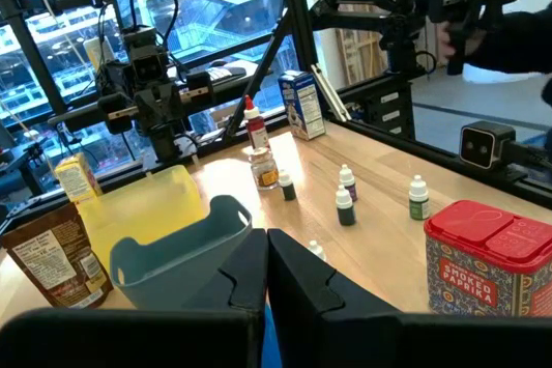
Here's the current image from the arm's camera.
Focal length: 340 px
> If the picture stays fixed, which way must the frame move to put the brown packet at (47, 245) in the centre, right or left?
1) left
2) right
1
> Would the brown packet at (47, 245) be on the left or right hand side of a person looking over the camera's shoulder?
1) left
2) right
1
